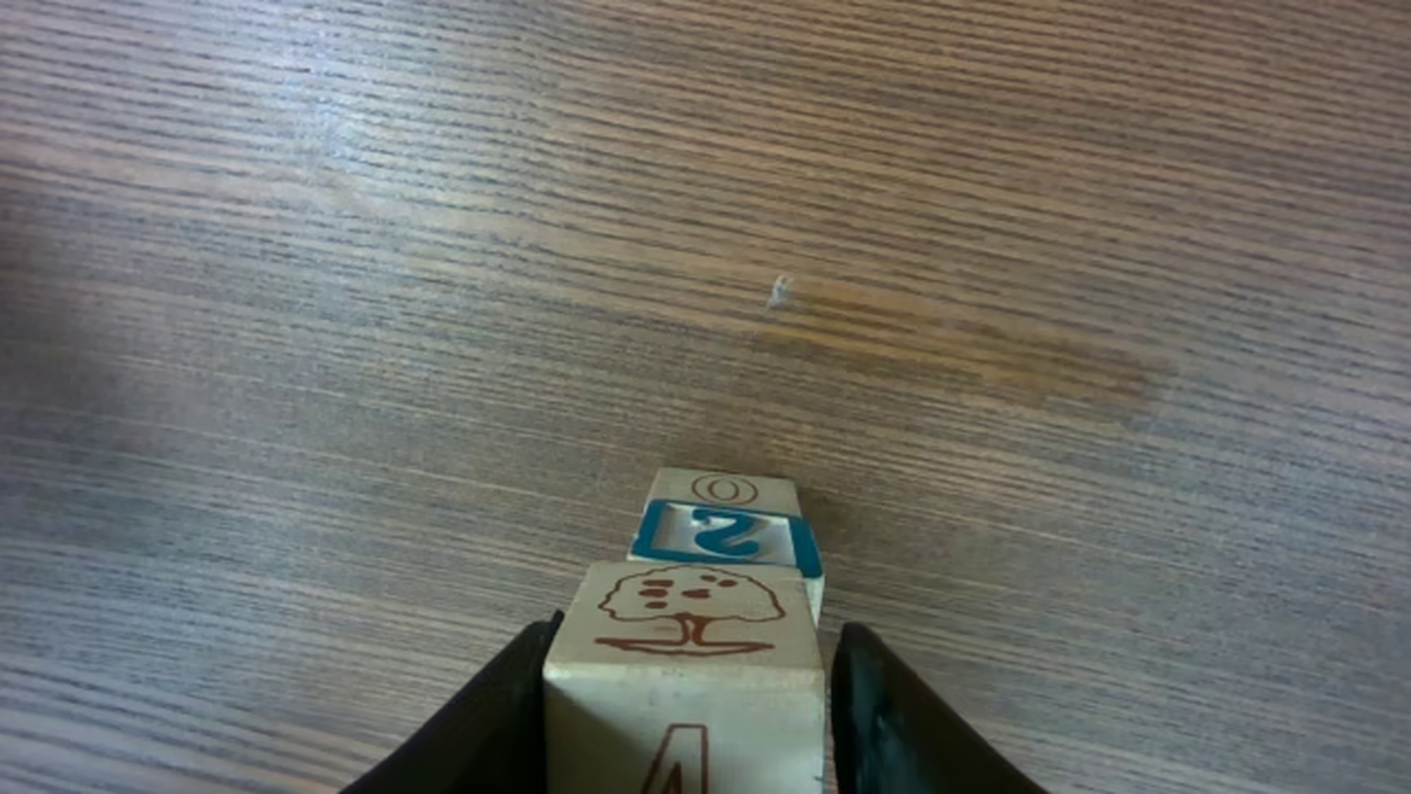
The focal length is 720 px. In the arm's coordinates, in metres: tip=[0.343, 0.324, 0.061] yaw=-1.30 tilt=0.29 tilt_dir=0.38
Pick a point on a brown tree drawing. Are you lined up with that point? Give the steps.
Brown tree drawing: pixel (697, 596)
Where the gripper would land: (697, 657)
Offset right in the picture ≈ 0.000 m
Offset up in the picture ≈ 0.009 m
Picture right, in the arm's axes = (cos(yaw), sin(yaw)) = (cos(-1.30), sin(-1.30)) = (0.267, -0.964)
Picture up, in the arm's axes = (-sin(yaw), cos(yaw)) = (0.964, 0.267)
Move = offset right × picture right + offset up × picture up = 0.000 × (0.267, -0.964) + 0.009 × (0.964, 0.267) = (0.009, 0.002) m
Target = tip + move = (0.343, 0.324) + (0.009, 0.002) = (0.352, 0.326) m
Length of the move = √(0.009² + 0.002²) = 0.009 m
Lined up (within 0.02 m)? 0.009 < 0.02, so yes
